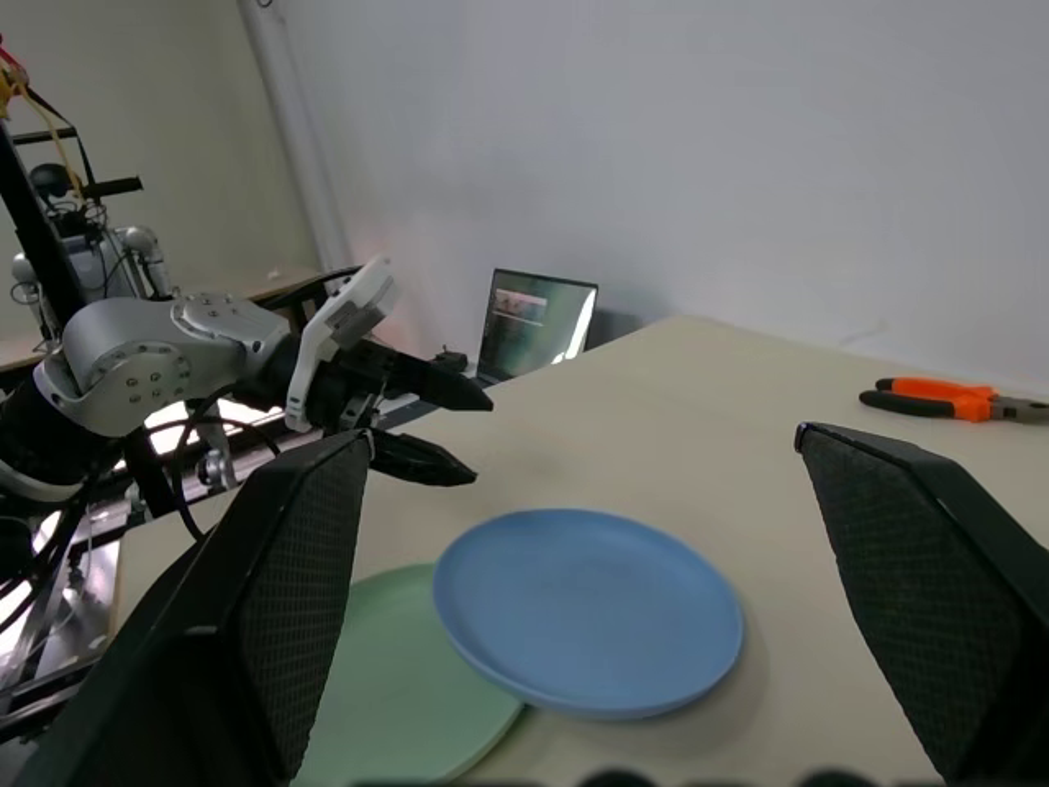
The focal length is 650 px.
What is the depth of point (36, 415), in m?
0.35
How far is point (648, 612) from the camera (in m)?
0.41
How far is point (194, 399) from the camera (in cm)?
38.8
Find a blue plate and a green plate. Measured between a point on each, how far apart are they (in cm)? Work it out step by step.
Blue plate: pixel (584, 610), depth ≈ 41.9 cm
Green plate: pixel (435, 728), depth ≈ 35.4 cm
Gap in the image plane ≈ 9.9 cm
Depth gap = 41.9 − 35.4 = 6.5 cm
Total distance = √(gap in the image plane² + depth gap²) = √(9.9² + 6.5²) = 11.8 cm
